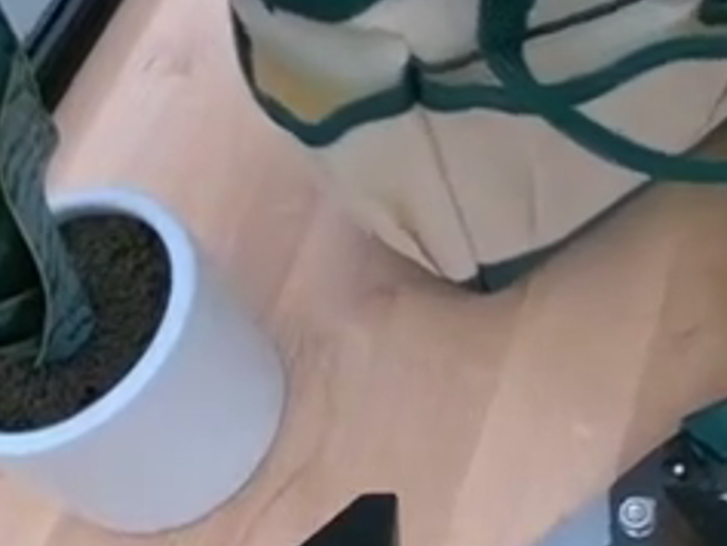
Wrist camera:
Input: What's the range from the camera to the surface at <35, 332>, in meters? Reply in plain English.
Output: The camera sees the surface at <35, 332> at a depth of 0.283 meters.
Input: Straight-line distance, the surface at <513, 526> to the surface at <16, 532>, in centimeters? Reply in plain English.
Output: The segment joining the surface at <513, 526> and the surface at <16, 532> has a length of 18.2 centimeters.
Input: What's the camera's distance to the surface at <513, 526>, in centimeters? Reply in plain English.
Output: The surface at <513, 526> appears at a camera distance of 29.9 centimeters.
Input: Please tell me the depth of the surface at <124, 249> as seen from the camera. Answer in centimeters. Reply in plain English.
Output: From the lens, the surface at <124, 249> is about 31.9 centimeters away.
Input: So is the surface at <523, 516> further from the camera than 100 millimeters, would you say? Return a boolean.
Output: True
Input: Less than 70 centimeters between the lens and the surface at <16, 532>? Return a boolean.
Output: True
